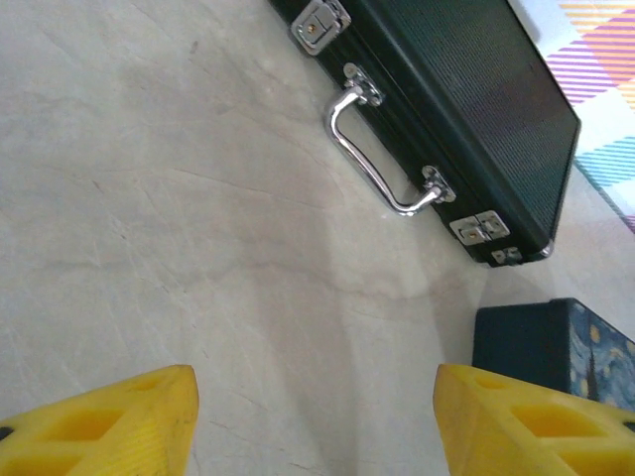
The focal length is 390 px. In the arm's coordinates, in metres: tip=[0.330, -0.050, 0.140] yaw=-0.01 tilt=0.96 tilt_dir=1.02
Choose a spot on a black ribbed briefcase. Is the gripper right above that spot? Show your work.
Black ribbed briefcase: at (466, 109)
Where the gripper would land: (163, 377)
Offset right in the image ≈ 0.168 m
Offset up in the image ≈ 0.179 m
Image right, in the arm's axes = (cos(yaw), sin(yaw)) = (cos(-0.01), sin(-0.01)) = (1.000, -0.010)
Image up, in the arm's axes = (-sin(yaw), cos(yaw)) = (0.010, 1.000)
Move = offset right × image right + offset up × image up = 0.168 × (1.000, -0.010) + 0.179 × (0.010, 1.000) = (0.170, 0.177) m
Goal = tip + move = (0.330, -0.050) + (0.170, 0.177) = (0.500, 0.127) m
Distance to move = √(0.170² + 0.177²) = 0.245 m
Lined up (within 0.02 m)? 0.245 ≥ 0.02, so no
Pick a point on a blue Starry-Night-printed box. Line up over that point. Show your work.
Blue Starry-Night-printed box: at (556, 347)
Where the gripper would land: (163, 377)
Offset right in the image ≈ 0.244 m
Offset up in the image ≈ 0.016 m
Image right, in the arm's axes = (cos(yaw), sin(yaw)) = (cos(-0.01), sin(-0.01)) = (1.000, -0.010)
Image up, in the arm's axes = (-sin(yaw), cos(yaw)) = (0.010, 1.000)
Move = offset right × image right + offset up × image up = 0.244 × (1.000, -0.010) + 0.016 × (0.010, 1.000) = (0.244, 0.014) m
Goal = tip + move = (0.330, -0.050) + (0.244, 0.014) = (0.574, -0.036) m
Distance to move = √(0.244² + 0.014²) = 0.244 m
Lined up already (within 0.02 m)? 0.244 ≥ 0.02, so no
